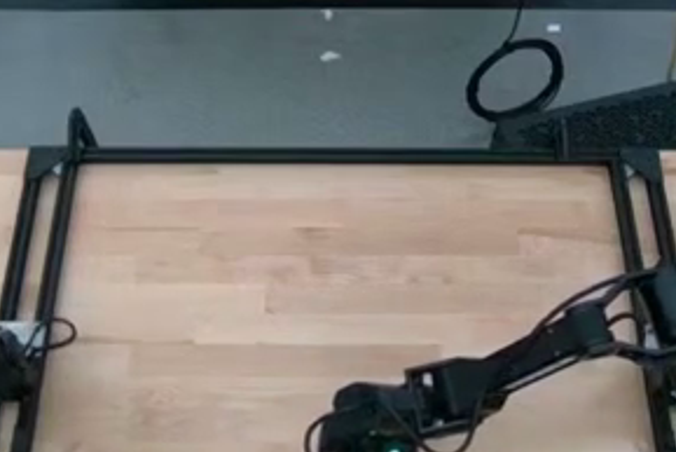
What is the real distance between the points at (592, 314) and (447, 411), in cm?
20.2
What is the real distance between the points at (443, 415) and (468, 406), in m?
0.038
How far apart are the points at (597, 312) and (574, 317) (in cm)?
2.2
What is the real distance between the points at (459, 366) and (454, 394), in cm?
3.1
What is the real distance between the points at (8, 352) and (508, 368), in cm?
60.4
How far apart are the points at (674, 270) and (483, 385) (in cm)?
22.4
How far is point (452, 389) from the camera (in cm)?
82.3
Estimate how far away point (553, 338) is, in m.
0.729
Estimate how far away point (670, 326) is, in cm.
68.3
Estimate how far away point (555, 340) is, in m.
0.726
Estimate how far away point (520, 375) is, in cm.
75.7
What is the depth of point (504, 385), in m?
0.776
